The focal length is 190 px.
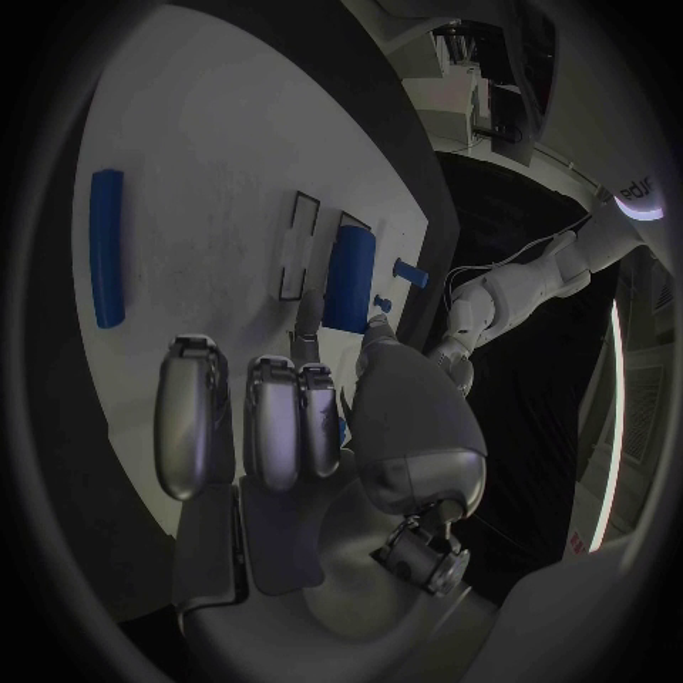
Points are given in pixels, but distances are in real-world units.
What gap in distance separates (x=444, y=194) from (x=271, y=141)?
0.38 metres

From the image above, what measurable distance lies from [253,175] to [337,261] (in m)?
0.07

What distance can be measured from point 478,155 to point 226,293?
5.177 ft

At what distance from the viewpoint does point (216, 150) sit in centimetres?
6.4

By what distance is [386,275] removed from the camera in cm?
22.4

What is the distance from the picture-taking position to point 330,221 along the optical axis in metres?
0.12

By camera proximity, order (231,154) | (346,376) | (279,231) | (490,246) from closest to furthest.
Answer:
1. (231,154)
2. (279,231)
3. (346,376)
4. (490,246)

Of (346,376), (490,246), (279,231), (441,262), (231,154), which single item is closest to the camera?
(231,154)

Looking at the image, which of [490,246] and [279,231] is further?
[490,246]

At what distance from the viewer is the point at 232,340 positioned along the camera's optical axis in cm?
11.5

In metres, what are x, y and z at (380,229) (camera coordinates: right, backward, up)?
(0.046, -0.187, 0.094)

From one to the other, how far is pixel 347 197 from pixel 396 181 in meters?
0.08

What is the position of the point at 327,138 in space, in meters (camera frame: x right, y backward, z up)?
(-0.006, -0.105, 0.113)

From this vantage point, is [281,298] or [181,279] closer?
[181,279]

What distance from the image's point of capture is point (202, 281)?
87 mm

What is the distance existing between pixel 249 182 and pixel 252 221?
0.70 inches

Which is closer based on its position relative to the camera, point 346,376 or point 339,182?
point 339,182

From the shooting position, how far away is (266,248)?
0.358ft

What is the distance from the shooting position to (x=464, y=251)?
99.6 cm

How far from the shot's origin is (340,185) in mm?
130

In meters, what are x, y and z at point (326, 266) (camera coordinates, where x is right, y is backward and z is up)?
(-0.007, -0.133, 0.043)

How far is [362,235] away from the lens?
0.12 metres
